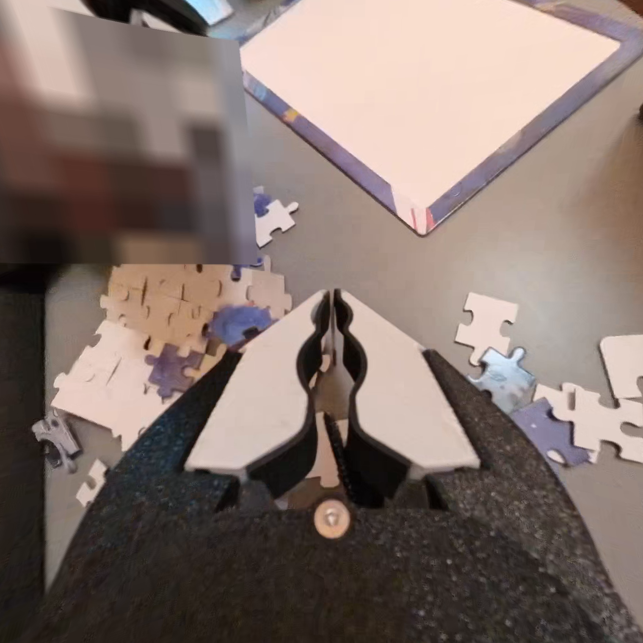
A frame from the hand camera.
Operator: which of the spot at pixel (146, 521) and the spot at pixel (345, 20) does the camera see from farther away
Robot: spot at pixel (345, 20)
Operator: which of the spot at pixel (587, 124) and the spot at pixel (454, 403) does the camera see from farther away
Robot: spot at pixel (587, 124)
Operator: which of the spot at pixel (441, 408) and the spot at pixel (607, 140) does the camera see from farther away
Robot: spot at pixel (607, 140)
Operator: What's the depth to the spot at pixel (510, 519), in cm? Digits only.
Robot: 5.3
